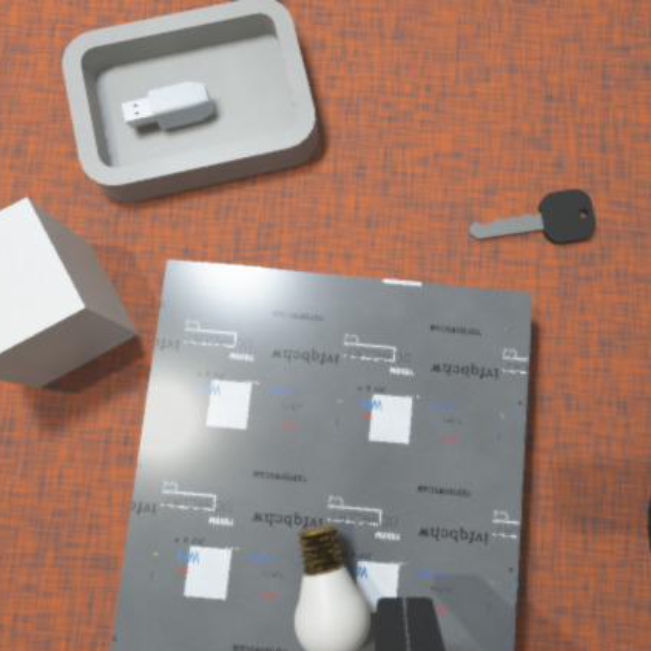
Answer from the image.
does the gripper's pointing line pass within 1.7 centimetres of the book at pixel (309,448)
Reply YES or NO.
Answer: NO
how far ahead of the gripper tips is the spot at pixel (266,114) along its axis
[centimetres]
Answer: about 12.5 centimetres
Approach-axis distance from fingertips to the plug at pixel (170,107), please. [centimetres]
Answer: about 11.1 centimetres
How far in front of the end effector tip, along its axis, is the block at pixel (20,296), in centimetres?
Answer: about 5.5 centimetres
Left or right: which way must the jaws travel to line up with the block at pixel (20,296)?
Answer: left
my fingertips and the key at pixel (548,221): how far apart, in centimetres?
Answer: about 16.7 centimetres
